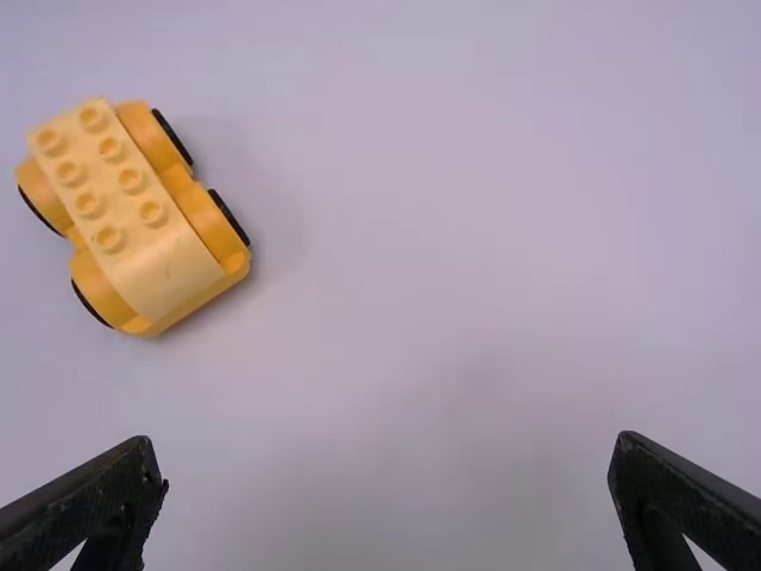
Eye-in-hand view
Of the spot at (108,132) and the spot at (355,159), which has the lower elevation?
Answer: The spot at (355,159)
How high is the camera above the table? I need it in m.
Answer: 0.183 meters
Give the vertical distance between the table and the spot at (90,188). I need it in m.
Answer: 0.045 meters
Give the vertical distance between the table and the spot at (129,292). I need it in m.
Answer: 0.033 meters
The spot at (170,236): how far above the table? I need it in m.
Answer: 0.039 meters
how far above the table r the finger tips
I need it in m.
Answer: 0.082 meters
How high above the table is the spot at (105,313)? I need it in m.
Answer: 0.026 meters
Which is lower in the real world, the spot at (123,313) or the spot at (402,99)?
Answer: The spot at (402,99)
